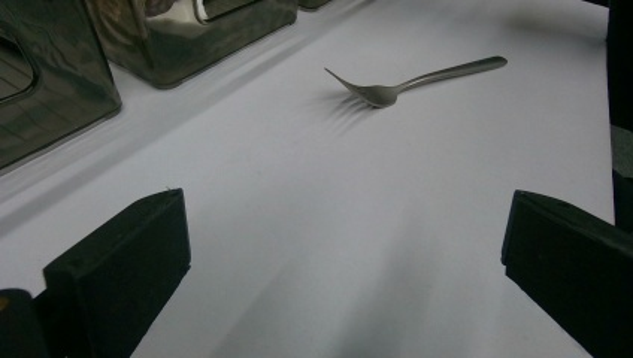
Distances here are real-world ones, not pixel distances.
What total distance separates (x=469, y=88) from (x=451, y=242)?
148 mm

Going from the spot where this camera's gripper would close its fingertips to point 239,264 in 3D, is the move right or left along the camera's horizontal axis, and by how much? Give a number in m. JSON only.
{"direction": "left", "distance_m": 0.042}

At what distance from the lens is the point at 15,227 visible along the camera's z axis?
136mm

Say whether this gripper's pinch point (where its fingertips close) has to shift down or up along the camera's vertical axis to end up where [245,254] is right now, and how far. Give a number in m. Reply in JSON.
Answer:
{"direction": "down", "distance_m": 0.025}

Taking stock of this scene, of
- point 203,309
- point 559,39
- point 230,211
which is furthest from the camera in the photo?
point 559,39

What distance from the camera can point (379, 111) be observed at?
0.714ft

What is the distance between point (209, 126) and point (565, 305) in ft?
0.580

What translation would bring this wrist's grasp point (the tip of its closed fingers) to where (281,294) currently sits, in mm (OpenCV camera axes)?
(-24, 40, 18)

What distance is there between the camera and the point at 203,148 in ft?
0.583

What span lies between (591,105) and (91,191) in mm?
350

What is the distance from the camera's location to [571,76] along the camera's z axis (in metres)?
0.286

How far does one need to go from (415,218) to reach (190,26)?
0.172 m

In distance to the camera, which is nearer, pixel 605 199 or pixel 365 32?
pixel 605 199

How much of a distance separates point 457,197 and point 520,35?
10.14 inches

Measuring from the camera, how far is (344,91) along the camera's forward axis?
0.743 feet

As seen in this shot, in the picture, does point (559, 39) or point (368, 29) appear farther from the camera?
point (559, 39)

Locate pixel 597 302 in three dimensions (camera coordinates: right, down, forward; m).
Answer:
(0.053, 0.023, 0.061)

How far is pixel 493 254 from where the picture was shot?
15.6 centimetres

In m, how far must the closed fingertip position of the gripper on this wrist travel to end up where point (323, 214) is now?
0.047

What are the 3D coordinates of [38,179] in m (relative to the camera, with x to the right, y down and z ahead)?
(-0.132, 0.000, 0.152)

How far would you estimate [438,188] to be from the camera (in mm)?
179

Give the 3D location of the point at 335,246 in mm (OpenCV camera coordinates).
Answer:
(8, 31, 149)

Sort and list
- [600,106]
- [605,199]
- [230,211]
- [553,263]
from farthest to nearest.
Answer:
1. [600,106]
2. [605,199]
3. [230,211]
4. [553,263]

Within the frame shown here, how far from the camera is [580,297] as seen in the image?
0.064 meters

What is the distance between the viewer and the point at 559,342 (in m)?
0.132

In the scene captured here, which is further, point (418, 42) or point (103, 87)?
point (418, 42)

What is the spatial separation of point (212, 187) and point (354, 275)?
0.264ft
